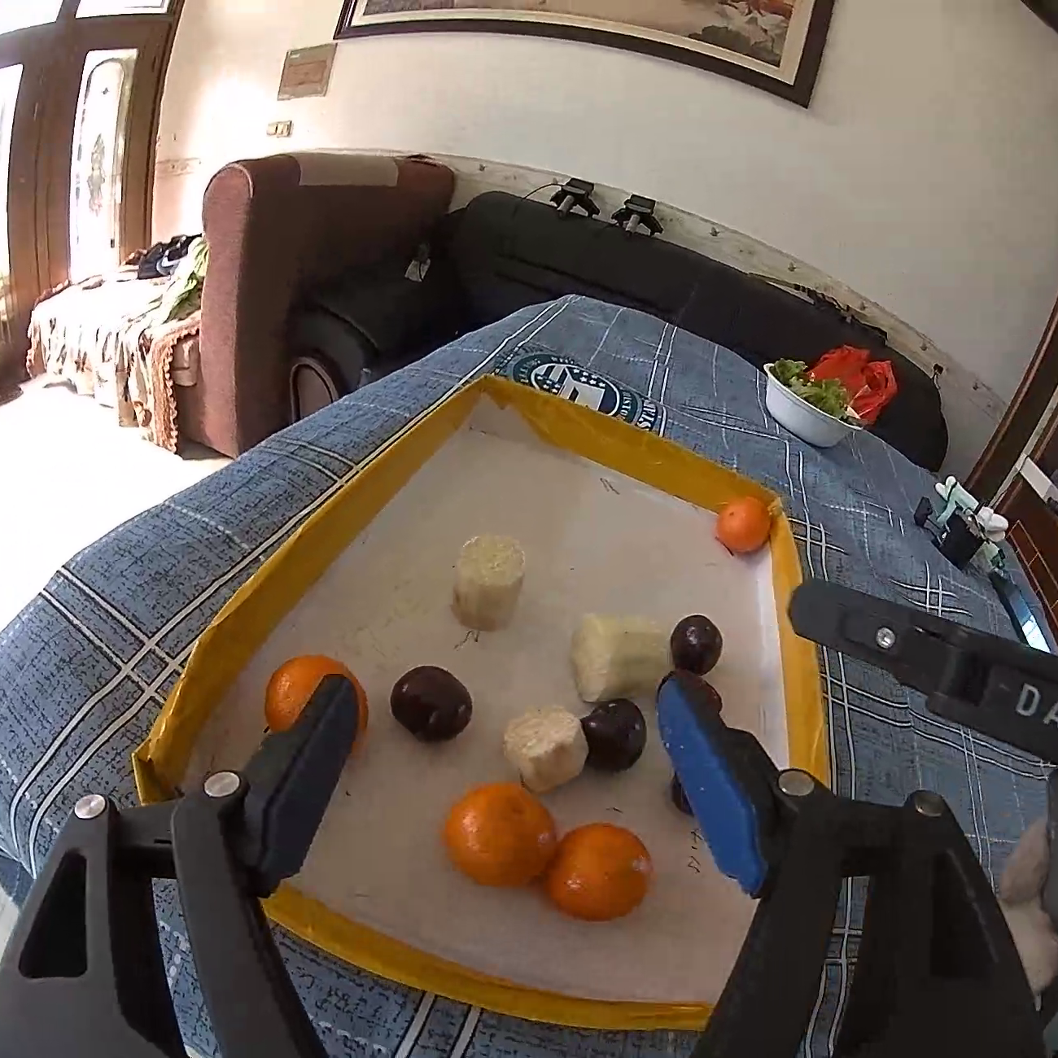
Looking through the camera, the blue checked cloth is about 15.1 cm away.
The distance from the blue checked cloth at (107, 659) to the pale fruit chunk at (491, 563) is 17.2 cm.
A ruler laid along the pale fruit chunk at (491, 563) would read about 4.2 cm.
